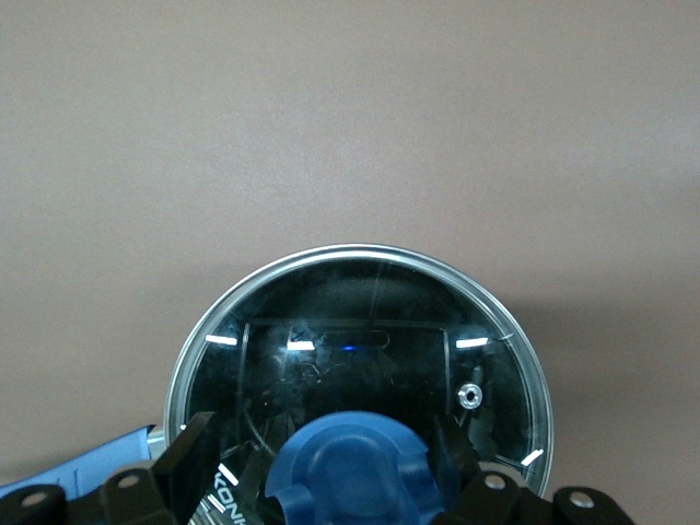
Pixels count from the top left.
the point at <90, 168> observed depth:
26.5 cm
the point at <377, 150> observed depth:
26.3 cm
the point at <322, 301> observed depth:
18.5 cm
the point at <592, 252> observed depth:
26.6 cm
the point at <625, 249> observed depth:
26.5 cm
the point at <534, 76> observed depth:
25.8 cm
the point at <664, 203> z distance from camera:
26.3 cm
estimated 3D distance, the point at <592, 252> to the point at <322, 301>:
18.5 cm
